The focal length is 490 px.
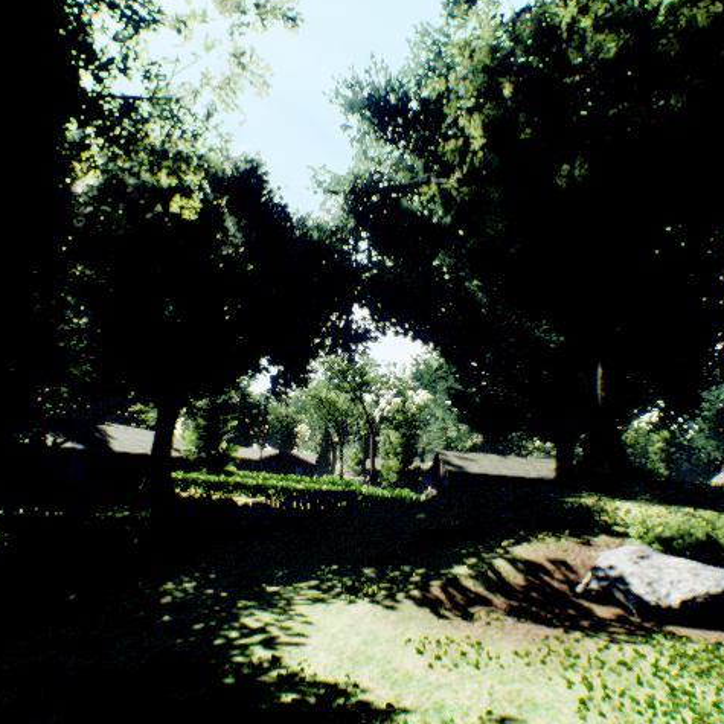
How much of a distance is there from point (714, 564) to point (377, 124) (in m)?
29.8

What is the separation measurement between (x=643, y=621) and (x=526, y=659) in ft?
15.6

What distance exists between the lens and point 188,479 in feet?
167

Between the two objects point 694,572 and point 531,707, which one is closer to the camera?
point 531,707

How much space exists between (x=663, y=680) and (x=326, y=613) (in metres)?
5.73

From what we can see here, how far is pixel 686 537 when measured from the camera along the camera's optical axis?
42.9 feet

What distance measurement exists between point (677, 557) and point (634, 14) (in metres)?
24.3

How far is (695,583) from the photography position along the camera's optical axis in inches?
448

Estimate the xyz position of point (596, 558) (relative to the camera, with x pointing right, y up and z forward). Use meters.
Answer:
(6.23, -5.26, 13.18)

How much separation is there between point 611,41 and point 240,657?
24.1m

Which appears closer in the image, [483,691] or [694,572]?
[483,691]

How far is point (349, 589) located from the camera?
38.0 ft

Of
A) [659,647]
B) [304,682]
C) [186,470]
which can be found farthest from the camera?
[186,470]

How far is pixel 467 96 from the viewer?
2525cm

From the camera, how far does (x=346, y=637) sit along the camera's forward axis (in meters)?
8.31

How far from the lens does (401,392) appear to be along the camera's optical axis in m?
66.2

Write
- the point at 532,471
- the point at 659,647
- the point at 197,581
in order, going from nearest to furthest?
the point at 659,647, the point at 197,581, the point at 532,471

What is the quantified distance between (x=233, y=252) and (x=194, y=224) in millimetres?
3212

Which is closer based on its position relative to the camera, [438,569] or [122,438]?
[438,569]

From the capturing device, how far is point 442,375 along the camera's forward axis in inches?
1779

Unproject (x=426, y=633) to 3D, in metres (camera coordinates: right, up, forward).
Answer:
(1.10, -4.76, 8.52)

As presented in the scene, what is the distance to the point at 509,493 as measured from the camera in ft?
75.7

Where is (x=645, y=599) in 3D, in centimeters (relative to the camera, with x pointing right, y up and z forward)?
(630, -532, 1104)
